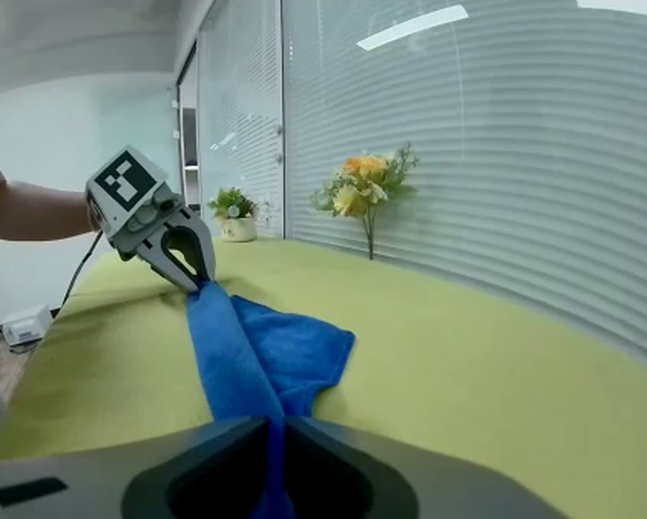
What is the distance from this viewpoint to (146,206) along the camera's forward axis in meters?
0.23

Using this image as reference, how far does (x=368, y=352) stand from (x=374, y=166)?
35.0 centimetres

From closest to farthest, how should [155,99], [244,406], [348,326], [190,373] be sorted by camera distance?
1. [244,406]
2. [190,373]
3. [348,326]
4. [155,99]

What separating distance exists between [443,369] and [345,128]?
0.58 m

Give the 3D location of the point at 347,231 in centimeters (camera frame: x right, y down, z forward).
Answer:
(6.2, -7.3, 61.3)

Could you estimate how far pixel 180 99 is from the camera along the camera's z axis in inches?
77.11

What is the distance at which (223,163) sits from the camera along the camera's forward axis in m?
1.15

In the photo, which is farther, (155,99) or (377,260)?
(155,99)

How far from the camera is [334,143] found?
1.989 feet

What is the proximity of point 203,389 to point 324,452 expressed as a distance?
11.0 centimetres

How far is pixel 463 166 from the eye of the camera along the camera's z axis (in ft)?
1.31

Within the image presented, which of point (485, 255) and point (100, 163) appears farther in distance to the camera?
point (100, 163)

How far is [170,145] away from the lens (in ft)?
6.57

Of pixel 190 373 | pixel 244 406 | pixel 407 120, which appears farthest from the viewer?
pixel 407 120

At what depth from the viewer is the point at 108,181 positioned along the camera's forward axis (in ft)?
0.59

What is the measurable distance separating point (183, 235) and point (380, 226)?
0.41m

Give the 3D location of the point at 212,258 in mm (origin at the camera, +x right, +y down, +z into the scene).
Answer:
(-146, -4, 286)

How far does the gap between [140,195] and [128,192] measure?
1.4cm

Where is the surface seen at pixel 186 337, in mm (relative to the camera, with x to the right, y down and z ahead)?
(-132, 73, 190)

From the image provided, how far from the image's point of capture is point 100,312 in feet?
0.69

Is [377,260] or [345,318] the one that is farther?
[377,260]

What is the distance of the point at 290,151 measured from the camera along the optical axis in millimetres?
734

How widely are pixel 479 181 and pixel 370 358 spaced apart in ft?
1.23
